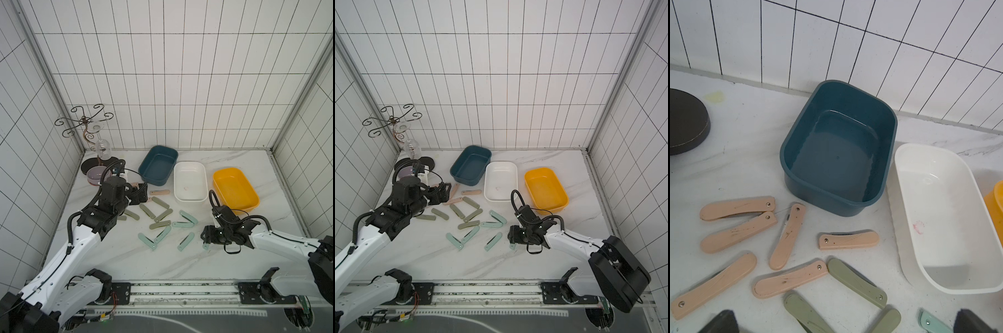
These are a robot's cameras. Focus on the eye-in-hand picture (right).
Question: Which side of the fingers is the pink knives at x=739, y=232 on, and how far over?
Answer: left by 0.137 m

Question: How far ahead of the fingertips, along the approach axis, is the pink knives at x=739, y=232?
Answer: 0.188 m

